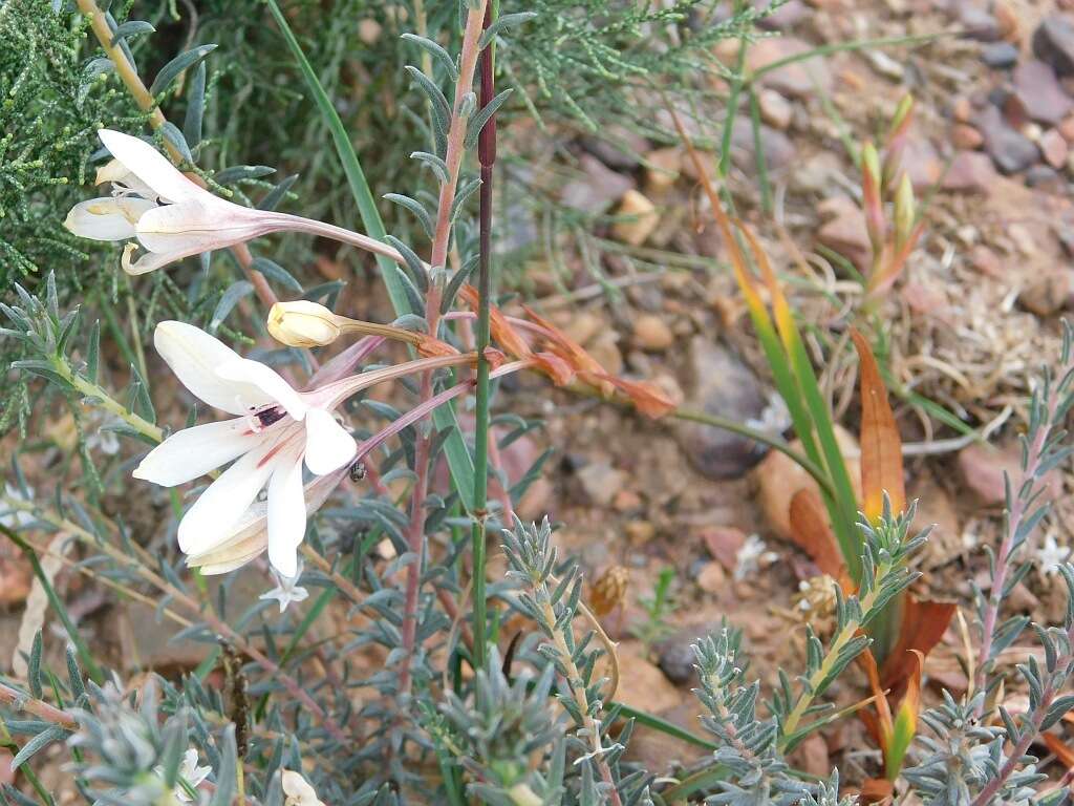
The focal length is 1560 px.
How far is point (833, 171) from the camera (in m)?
0.439
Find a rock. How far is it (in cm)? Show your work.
Position in the image: (721, 401)
Edges: (717, 342), (724, 479)
Size in pixels = sqrt((724 - 717)**2 + (479 - 342)**2) = 137 px
Physical size ~ 3.3 cm
Distance = focal length * physical size / size in pixels = 1560 * 3.3 / 137 = 37.6 cm
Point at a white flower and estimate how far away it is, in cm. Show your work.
Position in the image: (248, 442)
Edges: (191, 325), (295, 573)
Size in pixels = sqrt((295 - 191)**2 + (573 - 325)**2) = 269 px
Physical size ~ 3.7 cm
Distance = focal length * physical size / size in pixels = 1560 * 3.7 / 269 = 21.5 cm
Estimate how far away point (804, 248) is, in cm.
42.1
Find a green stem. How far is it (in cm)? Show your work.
Position in the image: (758, 439)
Edges: (677, 408), (830, 480)
Size in pixels = sqrt((830 - 677)**2 + (480 - 408)**2) = 169 px
Physical size ~ 3.4 cm
Distance = focal length * physical size / size in pixels = 1560 * 3.4 / 169 = 31.4 cm
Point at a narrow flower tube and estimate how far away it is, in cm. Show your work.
Position in the image: (179, 213)
Edges: (80, 204), (402, 255)
Size in pixels = sqrt((402 - 80)**2 + (255 - 204)**2) = 326 px
Physical size ~ 4.7 cm
Distance = focal length * physical size / size in pixels = 1560 * 4.7 / 326 = 22.5 cm
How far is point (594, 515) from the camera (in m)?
0.371
